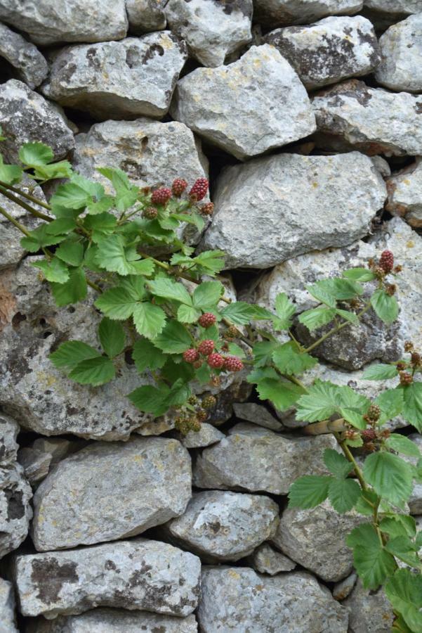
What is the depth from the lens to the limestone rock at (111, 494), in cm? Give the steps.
Opposite edges: (34, 504), (191, 477)
Real span across the view ≈ 15.7 cm
Span in pixels = sqrt((191 - 34)^2 + (504 - 477)^2) = 159 px
Focal length ≈ 1600 px
Distance = focal length * real span / span in pixels = 1600 * 15.7 / 159 = 158.0 cm
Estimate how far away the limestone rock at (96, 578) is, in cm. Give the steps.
Opposite edges: (15, 577), (200, 577)
Real span across the view ≈ 17.9 cm
Span in pixels = 200 - 15 = 185 px
Distance = focal length * real span / span in pixels = 1600 * 17.9 / 185 = 154.8 cm
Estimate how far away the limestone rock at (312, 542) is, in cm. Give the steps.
Opposite edges: (273, 537), (352, 568)
Real span across the view ≈ 8.5 cm
Span in pixels = sqrt((352 - 273)^2 + (568 - 537)^2) = 85 px
Distance = focal length * real span / span in pixels = 1600 * 8.5 / 85 = 160.0 cm
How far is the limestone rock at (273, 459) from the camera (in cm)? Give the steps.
Opposite edges: (195, 460), (326, 470)
Real span across the view ≈ 13.3 cm
Span in pixels = sqrt((326 - 195)^2 + (470 - 460)^2) = 131 px
Distance = focal length * real span / span in pixels = 1600 * 13.3 / 131 = 162.4 cm
